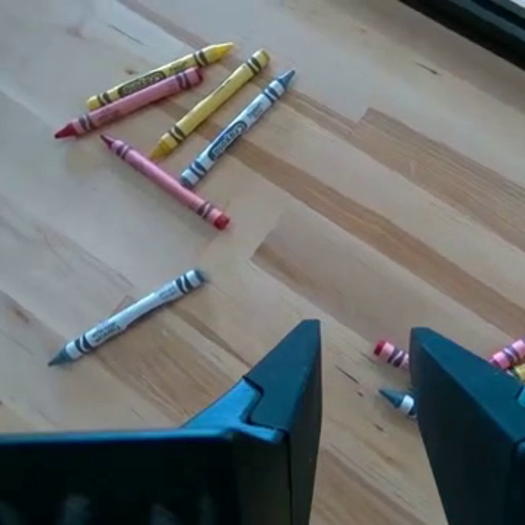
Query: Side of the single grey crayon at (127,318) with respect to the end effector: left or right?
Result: Left.
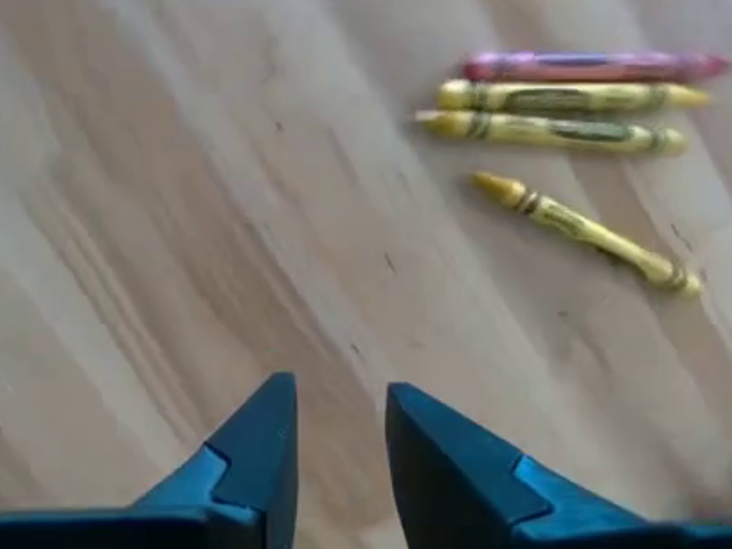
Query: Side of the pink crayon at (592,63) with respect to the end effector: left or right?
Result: Right.
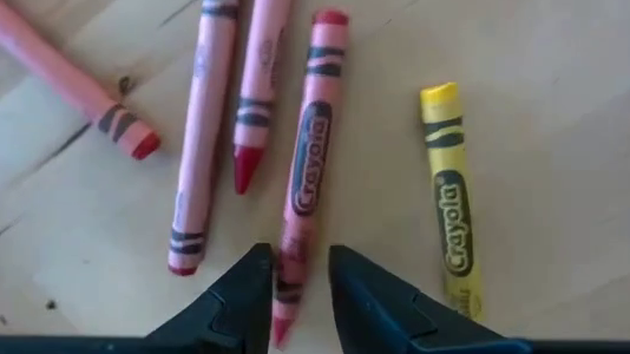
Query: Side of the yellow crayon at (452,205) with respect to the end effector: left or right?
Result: Right.
